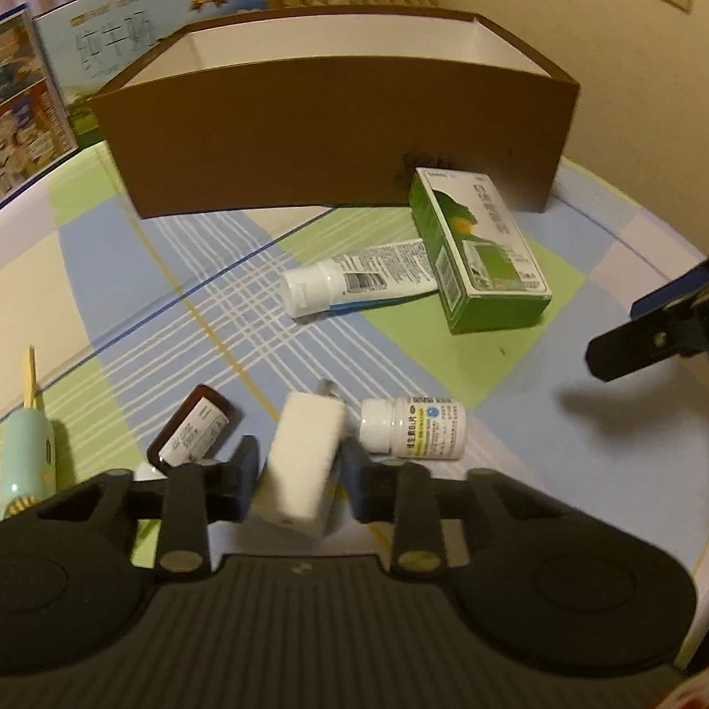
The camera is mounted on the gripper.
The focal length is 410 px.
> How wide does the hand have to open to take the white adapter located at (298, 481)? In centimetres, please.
It measures about 2.4 cm.
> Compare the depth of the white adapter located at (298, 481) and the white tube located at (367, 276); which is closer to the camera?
The white adapter, by the look of it.
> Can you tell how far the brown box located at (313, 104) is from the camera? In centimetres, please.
22.6 cm from the camera.
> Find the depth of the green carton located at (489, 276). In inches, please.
About 7.7 in.
